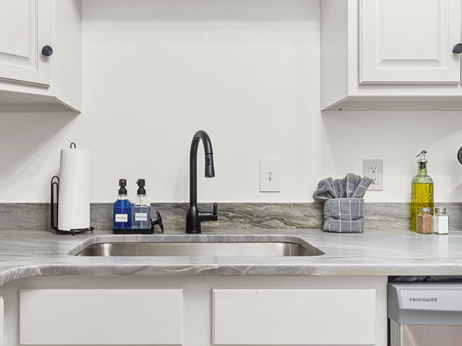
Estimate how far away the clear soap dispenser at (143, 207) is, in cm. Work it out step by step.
Opposite edges: (142, 178), (142, 229)
True size ≈ 18.5 cm
Size in the image = 229 - 178 = 51 px
Focal length ≈ 460 px
Distance = focal length · true size / size in the image = 460 · 18.5 / 51 = 166.9 cm
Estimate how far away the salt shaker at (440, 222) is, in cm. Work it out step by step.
Opposite edges: (441, 207), (441, 234)
True size ≈ 9.5 cm
Size in the image = 234 - 207 = 27 px
Distance = focal length · true size / size in the image = 460 · 9.5 / 27 = 161.9 cm
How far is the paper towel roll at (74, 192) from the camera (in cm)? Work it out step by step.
Opposite edges: (74, 143), (74, 230)
True size ≈ 30.7 cm
Size in the image = 230 - 143 = 87 px
Distance = focal length · true size / size in the image = 460 · 30.7 / 87 = 162.3 cm
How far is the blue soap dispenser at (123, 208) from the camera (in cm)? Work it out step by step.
Opposite edges: (123, 178), (122, 230)
True size ≈ 18.9 cm
Size in the image = √((123 - 122)² + (230 - 178)²) = 52 px
Distance = focal length · true size / size in the image = 460 · 18.9 / 52 = 167.2 cm
